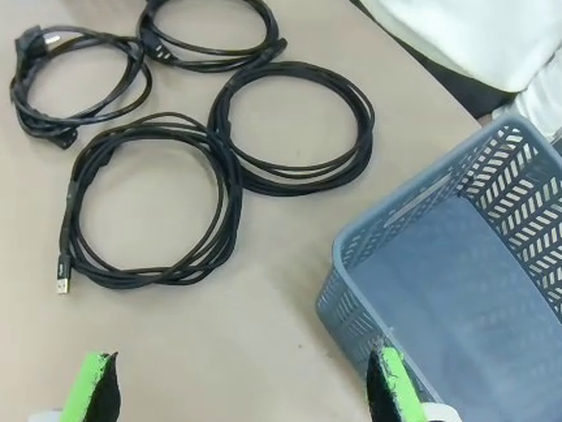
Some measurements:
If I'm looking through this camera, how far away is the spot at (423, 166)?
18.7 in

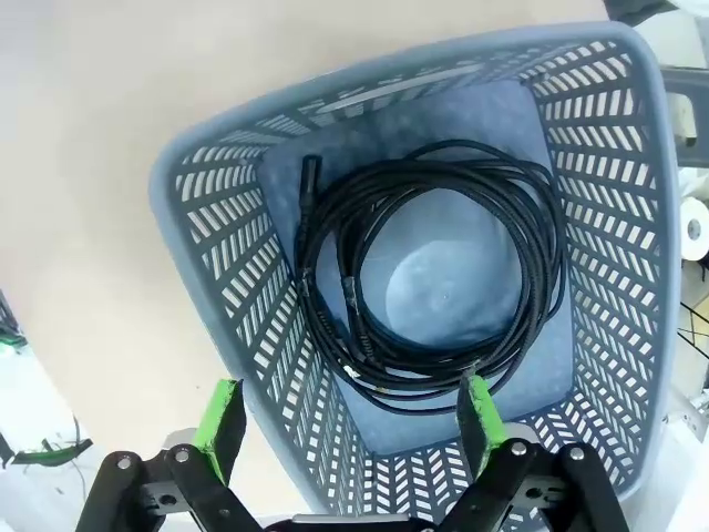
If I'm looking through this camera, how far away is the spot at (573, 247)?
10.2 in

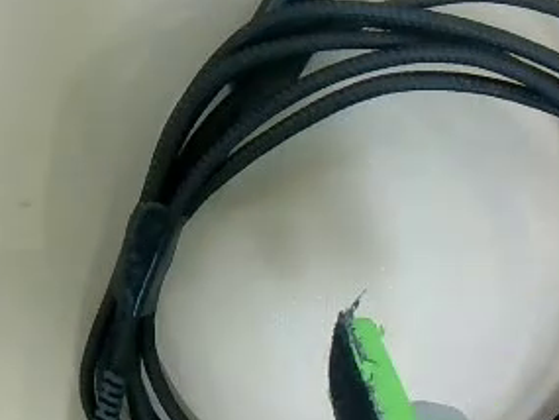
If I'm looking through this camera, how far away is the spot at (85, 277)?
7.4 in

